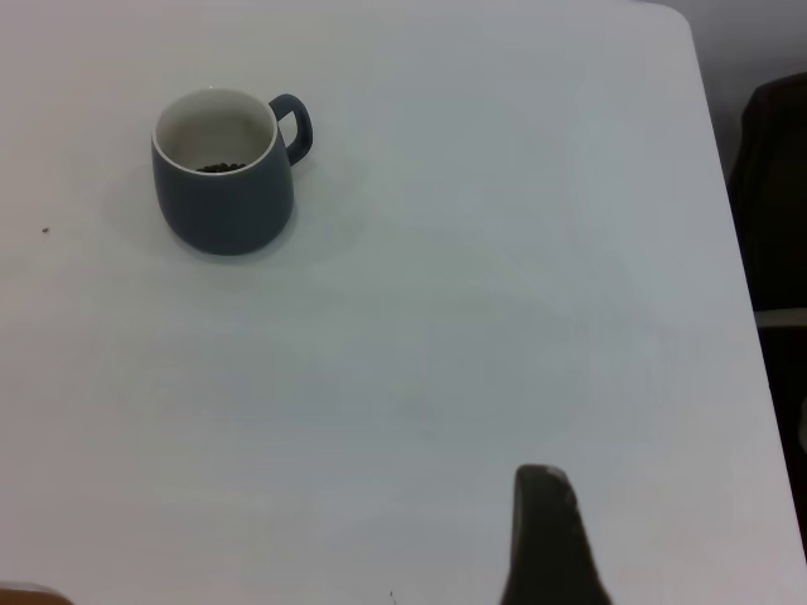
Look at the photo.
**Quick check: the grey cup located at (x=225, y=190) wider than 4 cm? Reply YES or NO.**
YES

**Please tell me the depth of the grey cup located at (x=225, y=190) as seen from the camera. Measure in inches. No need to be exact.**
18 in

